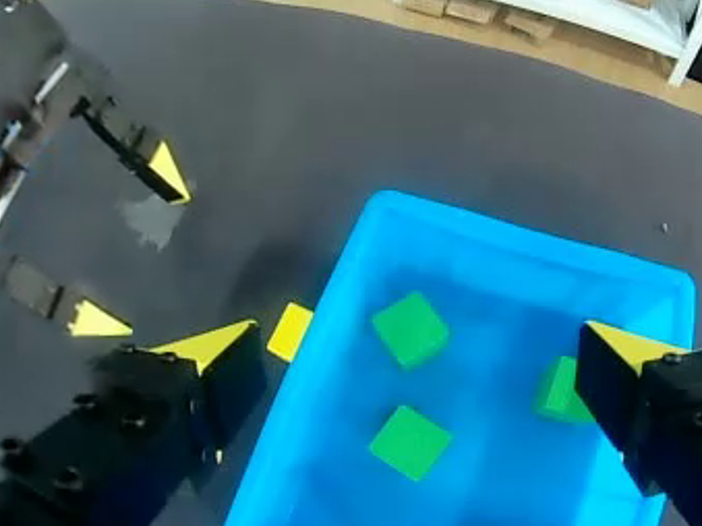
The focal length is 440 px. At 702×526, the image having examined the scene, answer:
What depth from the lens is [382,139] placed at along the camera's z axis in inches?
12.34

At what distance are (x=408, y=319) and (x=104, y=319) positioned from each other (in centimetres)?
22.4

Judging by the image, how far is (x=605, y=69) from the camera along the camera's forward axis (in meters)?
1.16

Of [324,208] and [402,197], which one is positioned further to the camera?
[324,208]

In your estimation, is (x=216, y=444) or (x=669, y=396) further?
(x=216, y=444)

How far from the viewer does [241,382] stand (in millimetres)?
106

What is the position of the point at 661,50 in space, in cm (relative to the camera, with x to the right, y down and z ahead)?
(100.2, -66.6, 103.6)

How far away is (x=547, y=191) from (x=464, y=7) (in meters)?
1.36

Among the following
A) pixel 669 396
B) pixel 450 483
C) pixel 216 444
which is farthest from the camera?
pixel 450 483

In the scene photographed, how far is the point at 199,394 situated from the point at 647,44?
5.085ft

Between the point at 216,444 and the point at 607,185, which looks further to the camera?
the point at 607,185

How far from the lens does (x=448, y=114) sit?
314mm

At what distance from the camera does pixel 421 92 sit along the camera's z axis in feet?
1.07

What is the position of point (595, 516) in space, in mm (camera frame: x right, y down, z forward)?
(115, 142, 176)

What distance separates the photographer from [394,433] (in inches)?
7.85

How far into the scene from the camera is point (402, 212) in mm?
205

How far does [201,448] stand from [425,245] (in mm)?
166

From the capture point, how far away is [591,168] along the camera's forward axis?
10.90 inches

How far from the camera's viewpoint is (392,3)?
4.767 feet

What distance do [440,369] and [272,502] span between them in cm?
11.7

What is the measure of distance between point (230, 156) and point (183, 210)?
0.186ft

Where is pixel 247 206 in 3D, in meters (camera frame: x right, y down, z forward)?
(-0.075, -0.038, 0.308)

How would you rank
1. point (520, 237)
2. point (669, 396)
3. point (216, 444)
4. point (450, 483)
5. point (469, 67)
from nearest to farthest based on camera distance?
point (669, 396), point (216, 444), point (520, 237), point (450, 483), point (469, 67)
